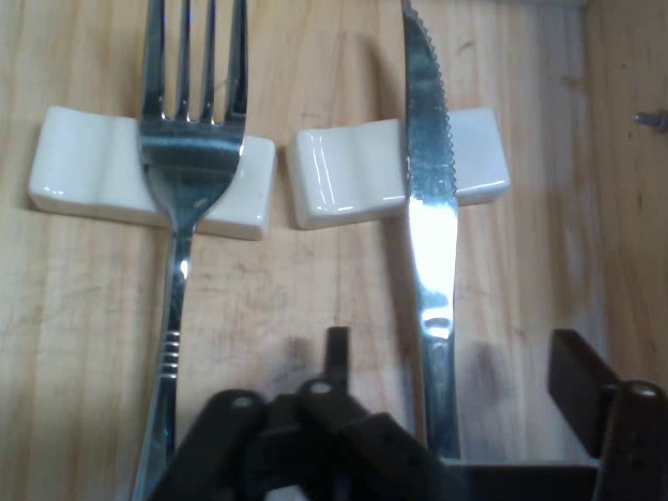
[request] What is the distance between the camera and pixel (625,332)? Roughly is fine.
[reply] 0.23 meters.
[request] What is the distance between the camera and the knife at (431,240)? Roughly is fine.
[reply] 0.22 meters.
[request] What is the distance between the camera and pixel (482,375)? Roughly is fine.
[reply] 0.22 meters.
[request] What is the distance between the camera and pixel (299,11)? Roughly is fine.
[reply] 0.24 meters.
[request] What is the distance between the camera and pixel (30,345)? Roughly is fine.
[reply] 0.20 meters.
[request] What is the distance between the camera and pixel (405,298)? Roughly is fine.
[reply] 0.23 meters.
